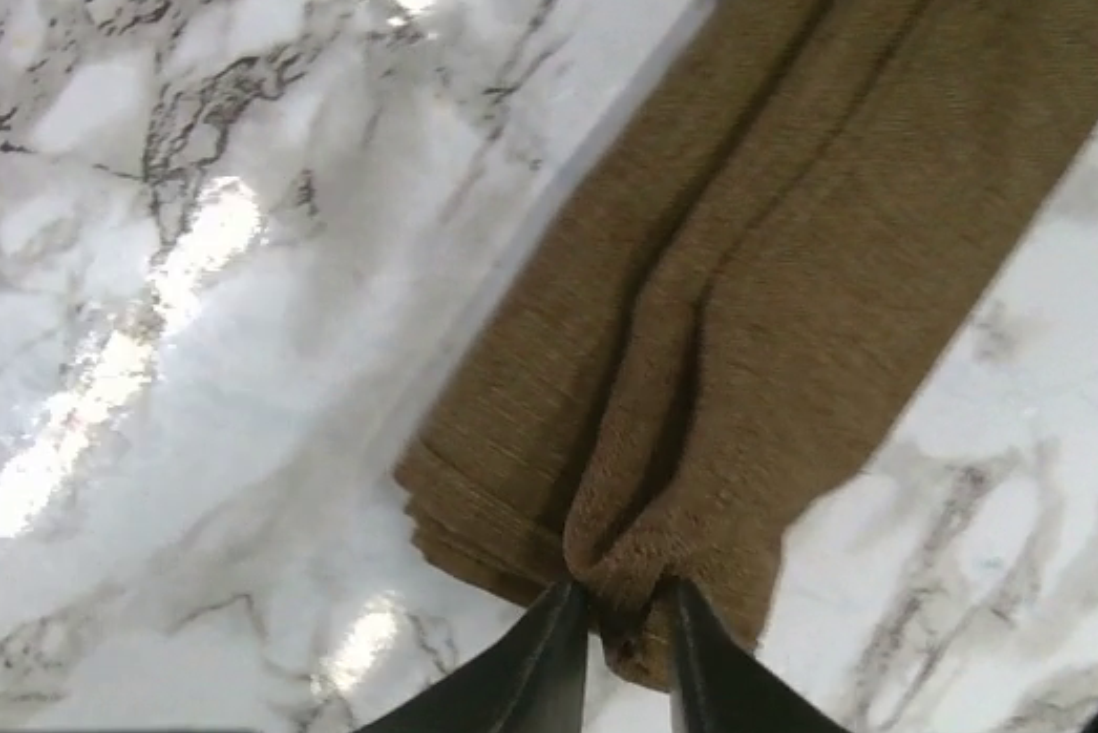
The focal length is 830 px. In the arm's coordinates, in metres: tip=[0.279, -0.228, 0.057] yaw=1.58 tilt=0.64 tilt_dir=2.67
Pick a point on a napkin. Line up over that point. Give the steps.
Napkin: pixel (803, 292)
Spot straight below the gripper: (606, 567)
Error right in the picture ≈ 0.048 m
Error up in the picture ≈ 0.050 m
Picture right, in the arm's axes = (cos(yaw), sin(yaw)) = (cos(1.58), sin(1.58)) = (-0.009, 1.000)
Picture up, in the arm's axes = (-sin(yaw), cos(yaw)) = (-1.000, -0.009)
Move = error right × picture right + error up × picture up = 0.048 × (-0.009, 1.000) + 0.050 × (-1.000, -0.009) = (-0.050, 0.048) m
Goal = tip + move = (0.279, -0.228) + (-0.050, 0.048) = (0.229, -0.180) m
Distance to move = √((-0.050)² + 0.048²) = 0.069 m
Lined up before moving (within 0.02 m)? 0.069 ≥ 0.02, so no
